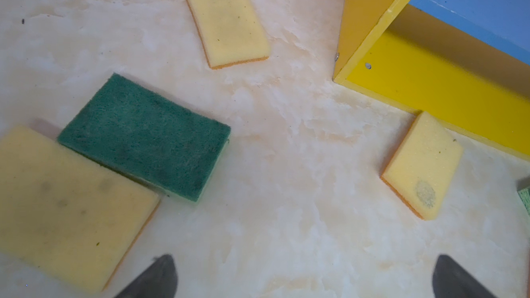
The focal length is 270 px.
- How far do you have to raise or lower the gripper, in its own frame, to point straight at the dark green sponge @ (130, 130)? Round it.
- The gripper's vertical error to the dark green sponge @ (130, 130), expressed in its own frame, is 2 centimeters down.
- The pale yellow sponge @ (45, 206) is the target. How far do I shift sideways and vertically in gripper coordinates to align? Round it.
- The alignment correction needed for the pale yellow sponge @ (45, 206) in the gripper's own frame is 18 centimeters left and 5 centimeters down.
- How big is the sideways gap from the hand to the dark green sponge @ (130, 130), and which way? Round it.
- To be in line with the dark green sponge @ (130, 130), the fingertips should slide 14 centimeters left.
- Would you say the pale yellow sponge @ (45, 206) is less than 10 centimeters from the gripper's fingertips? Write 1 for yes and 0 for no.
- 0
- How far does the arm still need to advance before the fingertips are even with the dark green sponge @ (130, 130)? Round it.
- For the fingertips to be even with the dark green sponge @ (130, 130), the arm must advance 14 centimeters.
